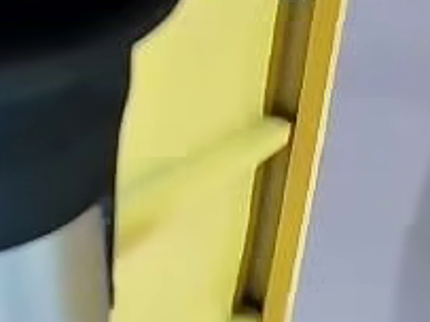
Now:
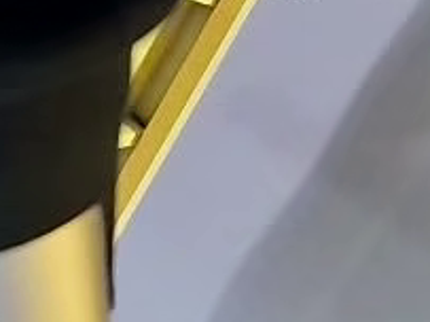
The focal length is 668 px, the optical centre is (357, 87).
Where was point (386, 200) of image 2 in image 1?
out of view
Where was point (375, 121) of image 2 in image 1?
out of view
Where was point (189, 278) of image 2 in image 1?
[365, 258]
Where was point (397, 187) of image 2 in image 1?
out of view
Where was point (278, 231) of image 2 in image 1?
out of view
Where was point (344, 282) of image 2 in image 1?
out of view
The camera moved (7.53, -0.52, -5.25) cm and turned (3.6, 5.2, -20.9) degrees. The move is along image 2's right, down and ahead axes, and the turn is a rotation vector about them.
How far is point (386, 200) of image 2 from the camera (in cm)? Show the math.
Match in image 1: out of view, so can't triangulate
Depth by eye ≈ 93.9 cm
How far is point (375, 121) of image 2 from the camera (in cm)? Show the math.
Match in image 1: out of view, so can't triangulate
Depth by eye ≈ 94.2 cm
